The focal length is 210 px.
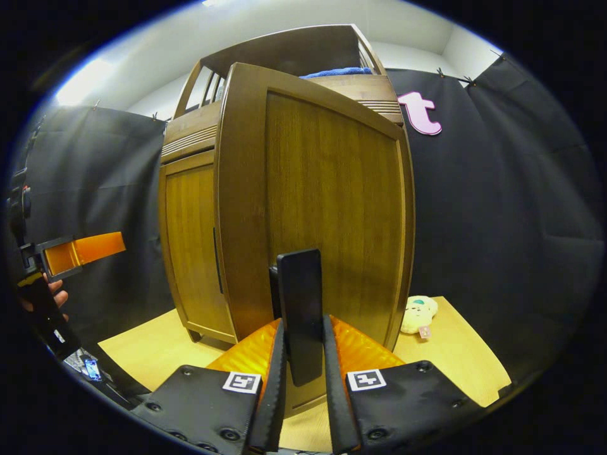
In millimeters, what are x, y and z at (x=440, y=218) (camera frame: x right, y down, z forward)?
(508, -39, 628)

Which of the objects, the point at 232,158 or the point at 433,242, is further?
the point at 433,242

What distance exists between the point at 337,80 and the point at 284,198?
0.654 ft

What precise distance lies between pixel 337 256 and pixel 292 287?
2.18 inches

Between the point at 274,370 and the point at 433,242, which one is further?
the point at 433,242

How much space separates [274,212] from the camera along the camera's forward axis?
126 millimetres

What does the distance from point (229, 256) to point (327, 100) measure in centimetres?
15.7

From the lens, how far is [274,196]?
0.12 metres

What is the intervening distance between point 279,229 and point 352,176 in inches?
3.21

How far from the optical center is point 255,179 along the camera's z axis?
0.376ft

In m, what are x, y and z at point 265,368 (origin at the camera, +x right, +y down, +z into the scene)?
(-0.019, 0.079, 0.077)

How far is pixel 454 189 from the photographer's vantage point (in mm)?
597

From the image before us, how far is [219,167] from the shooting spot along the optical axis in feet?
0.33

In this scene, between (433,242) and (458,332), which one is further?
(433,242)

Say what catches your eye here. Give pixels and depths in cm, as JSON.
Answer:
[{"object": "small plush toy", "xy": [419, 313], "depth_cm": 36.5}]

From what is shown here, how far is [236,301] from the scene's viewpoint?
109mm

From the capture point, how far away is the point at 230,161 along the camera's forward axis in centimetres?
10.4

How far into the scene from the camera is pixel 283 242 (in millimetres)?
129
